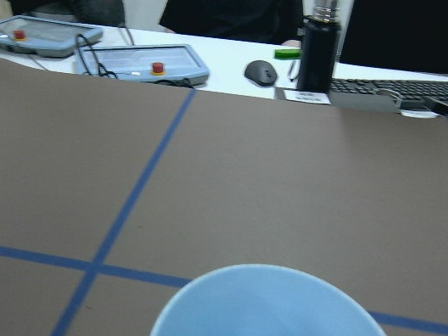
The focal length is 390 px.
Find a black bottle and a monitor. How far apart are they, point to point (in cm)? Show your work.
Black bottle: at (320, 40), depth ≈ 69.6 cm
Monitor: at (422, 36), depth ≈ 64.2 cm
Gap across the image ≈ 15.5 cm
Depth gap = 69.6 − 64.2 = 5.4 cm
Straight-line distance = √(gap across the image² + depth gap²) = √(15.5² + 5.4²) = 16.4 cm
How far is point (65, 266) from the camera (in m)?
0.322
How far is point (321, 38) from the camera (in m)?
0.694
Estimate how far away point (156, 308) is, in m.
0.296
